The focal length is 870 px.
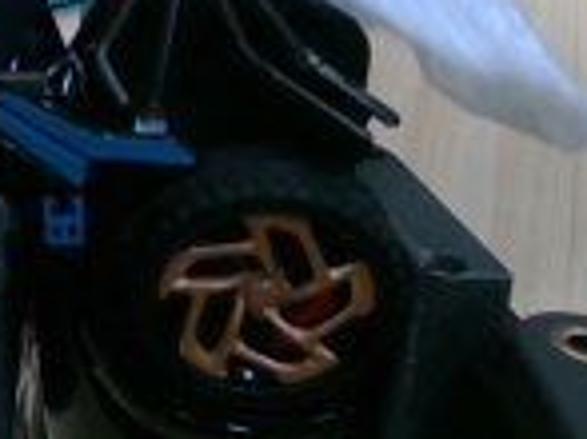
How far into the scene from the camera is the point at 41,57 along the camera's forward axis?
8.6 centimetres

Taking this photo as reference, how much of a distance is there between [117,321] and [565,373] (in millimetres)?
37

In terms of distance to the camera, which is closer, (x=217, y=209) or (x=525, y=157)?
(x=217, y=209)

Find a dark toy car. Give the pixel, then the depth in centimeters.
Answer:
[237,301], 8.1 centimeters

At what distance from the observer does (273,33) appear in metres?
0.084

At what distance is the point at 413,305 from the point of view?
0.268 ft

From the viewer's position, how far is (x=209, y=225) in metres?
0.079

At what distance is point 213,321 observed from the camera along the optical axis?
0.082 m

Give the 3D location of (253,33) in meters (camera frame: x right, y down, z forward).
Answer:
(-0.004, -0.018, 0.085)

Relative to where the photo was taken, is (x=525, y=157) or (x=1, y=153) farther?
(x=525, y=157)

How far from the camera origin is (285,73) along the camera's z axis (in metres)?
0.087

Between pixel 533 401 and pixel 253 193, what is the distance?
0.027 metres

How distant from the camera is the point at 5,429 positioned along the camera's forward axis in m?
0.077

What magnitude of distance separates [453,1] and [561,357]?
0.162 feet

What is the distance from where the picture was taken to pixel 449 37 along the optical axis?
108 millimetres

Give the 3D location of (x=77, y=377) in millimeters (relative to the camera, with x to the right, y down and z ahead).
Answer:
(-22, 16, 87)
